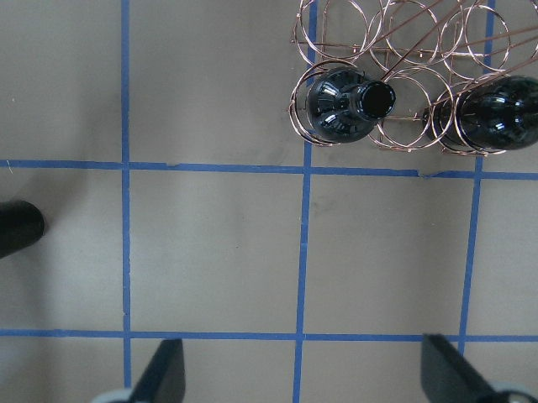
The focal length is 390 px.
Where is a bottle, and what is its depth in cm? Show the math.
Pixel: (333, 96)
Edges: (329, 140), (363, 74)
Size in pixels = sqrt((363 - 329)^2 + (140 - 74)^2) = 74 px
Actual size ≈ 6.6 cm
Depth = focal length * actual size / size in pixels = 390 * 6.6 / 74 = 34.8 cm
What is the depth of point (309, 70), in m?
0.461
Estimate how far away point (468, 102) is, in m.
0.402
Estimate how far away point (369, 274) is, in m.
0.547
